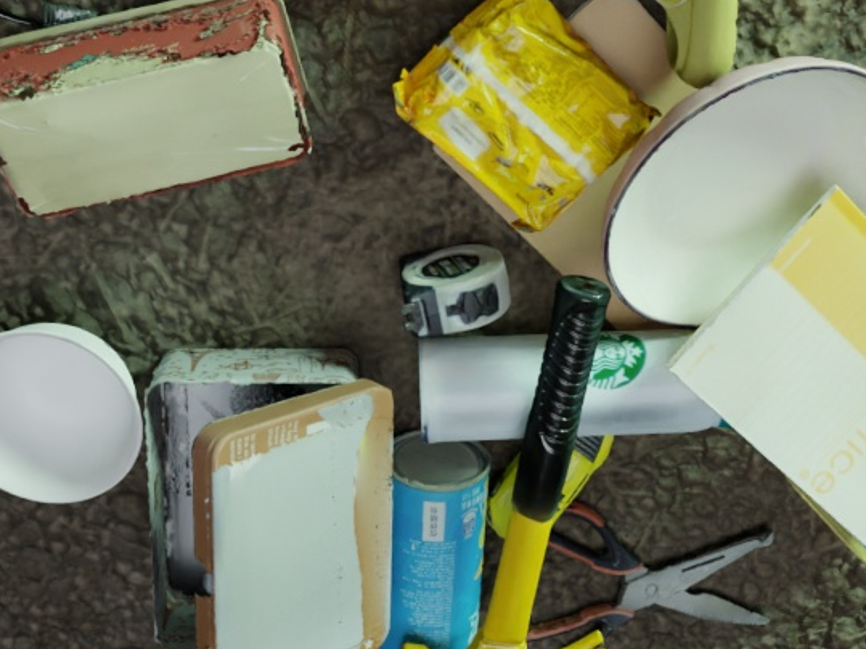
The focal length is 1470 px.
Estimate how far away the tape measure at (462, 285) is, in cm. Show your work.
Edge pixels: (403, 291), (510, 291)
Physical size parallel to the image plane: about 6.5 cm
Size in pixels = 510 - 403 = 107 px
Distance from the camera = focal length * physical size / size in pixels = 1470 * 6.5 / 107 = 89.3 cm
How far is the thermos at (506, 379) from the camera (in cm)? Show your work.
Edge pixels: (421, 424), (720, 416)
Physical size parallel to the image plane: about 18.5 cm
Size in pixels = sqrt((720 - 421)^2 + (424 - 416)^2) = 299 px
Distance from the camera = focal length * physical size / size in pixels = 1470 * 18.5 / 299 = 91.0 cm
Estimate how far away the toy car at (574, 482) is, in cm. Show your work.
Edge pixels: (488, 500), (610, 451)
Physical size parallel to the image plane: about 8.6 cm
Size in pixels = sqrt((610 - 488)^2 + (500 - 451)^2) = 131 px
Distance from the camera = focal length * physical size / size in pixels = 1470 * 8.6 / 131 = 96.5 cm
